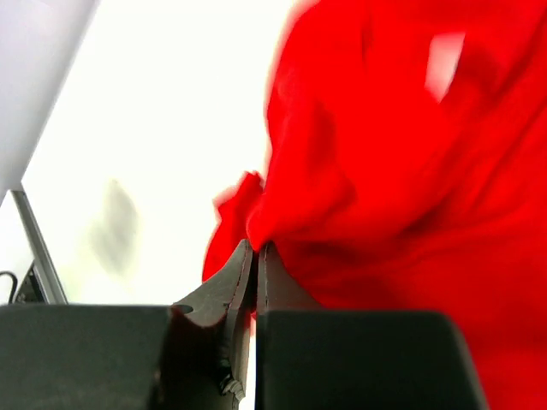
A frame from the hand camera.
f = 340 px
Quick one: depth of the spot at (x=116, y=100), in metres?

0.490 metres

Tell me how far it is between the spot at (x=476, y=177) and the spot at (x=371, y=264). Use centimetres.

9.4 centimetres

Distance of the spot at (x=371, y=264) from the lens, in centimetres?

25.5 centimetres

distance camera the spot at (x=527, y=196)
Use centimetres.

21.1 centimetres

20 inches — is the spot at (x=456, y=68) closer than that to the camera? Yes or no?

Yes

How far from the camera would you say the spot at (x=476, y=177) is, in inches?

8.8 inches

